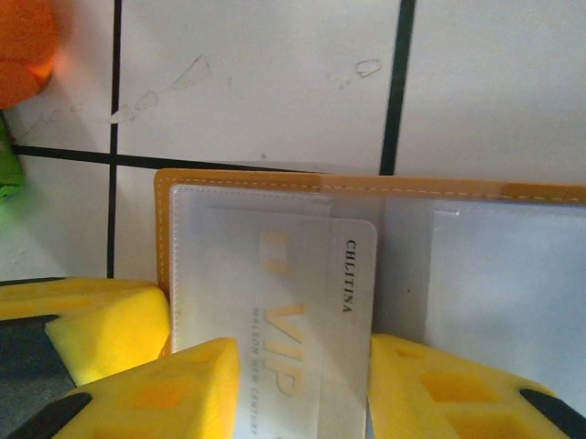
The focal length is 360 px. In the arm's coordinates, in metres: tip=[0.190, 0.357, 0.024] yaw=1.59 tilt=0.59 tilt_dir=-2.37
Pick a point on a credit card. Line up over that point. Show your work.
Credit card: pixel (311, 274)
Spot straight below the gripper: (305, 352)
Gap right in the image ≈ 0.002 m
Gap up in the image ≈ 0.021 m
Image right, in the arm's axes = (cos(yaw), sin(yaw)) = (cos(1.59), sin(1.59)) = (-0.019, 1.000)
Image up, in the arm's axes = (-sin(yaw), cos(yaw)) = (-1.000, -0.019)
Move = gap right × image right + gap up × image up = 0.002 × (-0.019, 1.000) + 0.021 × (-1.000, -0.019) = (-0.021, 0.002) m
New position = tip + move = (0.190, 0.357) + (-0.021, 0.002) = (0.169, 0.359) m
Distance to move = √((-0.021)² + 0.002²) = 0.021 m
Lined up before the move (within 0.02 m)? 0.021 ≥ 0.02, so no
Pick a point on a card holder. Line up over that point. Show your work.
Card holder: pixel (238, 179)
Spot straight below the gripper: (305, 352)
Gap right in the image ≈ -0.021 m
Gap up in the image ≈ 0.046 m
Image right, in the arm's axes = (cos(yaw), sin(yaw)) = (cos(1.59), sin(1.59)) = (-0.019, 1.000)
Image up, in the arm's axes = (-sin(yaw), cos(yaw)) = (-1.000, -0.019)
Move = gap right × image right + gap up × image up = -0.021 × (-0.019, 1.000) + 0.046 × (-1.000, -0.019) = (-0.046, -0.022) m
New position = tip + move = (0.190, 0.357) + (-0.046, -0.022) = (0.144, 0.335) m
Distance to move = √((-0.046)² + (-0.022)²) = 0.051 m
Lined up before the move (within 0.02 m)? 0.051 ≥ 0.02, so no
